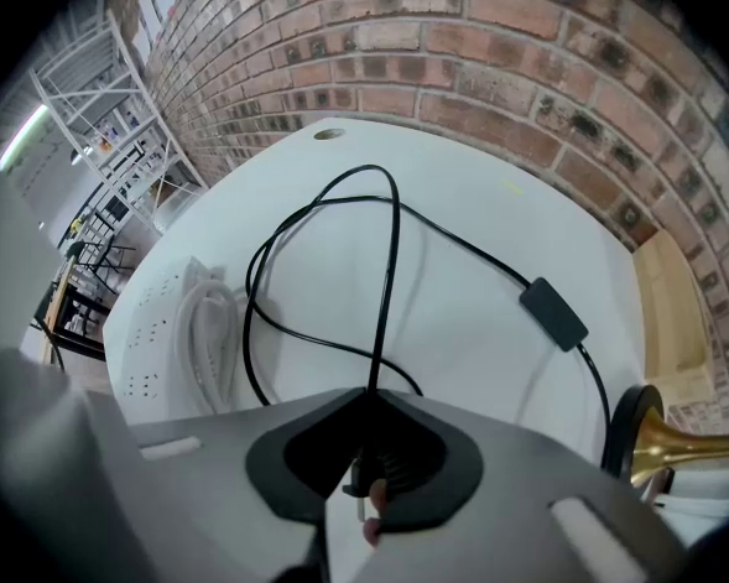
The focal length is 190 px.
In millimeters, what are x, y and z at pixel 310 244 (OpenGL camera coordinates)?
(-49, 42, -163)

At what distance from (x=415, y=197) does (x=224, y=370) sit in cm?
23.1

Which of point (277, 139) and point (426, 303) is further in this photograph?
point (277, 139)

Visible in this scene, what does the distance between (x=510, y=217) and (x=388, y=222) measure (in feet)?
0.457

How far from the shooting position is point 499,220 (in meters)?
0.163

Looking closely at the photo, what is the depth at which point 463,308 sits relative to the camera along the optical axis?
126 mm

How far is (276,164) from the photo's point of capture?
0.246m

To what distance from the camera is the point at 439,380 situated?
0.106 meters

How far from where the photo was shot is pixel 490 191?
185 millimetres

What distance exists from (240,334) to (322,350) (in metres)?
0.070

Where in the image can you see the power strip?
[146, 342]

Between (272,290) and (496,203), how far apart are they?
24.9cm

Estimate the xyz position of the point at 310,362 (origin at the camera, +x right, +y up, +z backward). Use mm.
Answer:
(-37, -47, -118)

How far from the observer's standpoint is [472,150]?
0.772 ft

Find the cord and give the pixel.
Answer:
[391,255]

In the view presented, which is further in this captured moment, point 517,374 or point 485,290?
point 485,290

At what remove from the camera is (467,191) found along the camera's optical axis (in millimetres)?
185

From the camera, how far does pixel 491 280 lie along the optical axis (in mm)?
134

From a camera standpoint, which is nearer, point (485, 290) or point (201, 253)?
point (485, 290)
